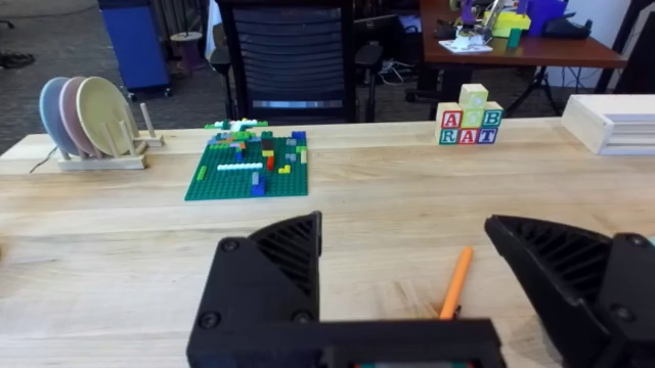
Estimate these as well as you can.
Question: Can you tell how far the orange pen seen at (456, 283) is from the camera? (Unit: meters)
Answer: approximately 0.362 meters

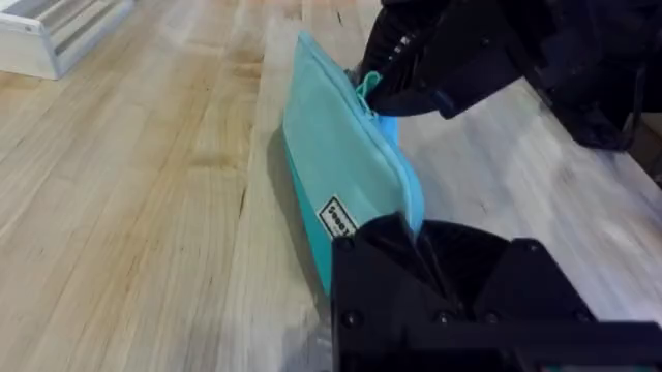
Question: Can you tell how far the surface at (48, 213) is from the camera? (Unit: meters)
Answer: approximately 0.253 meters

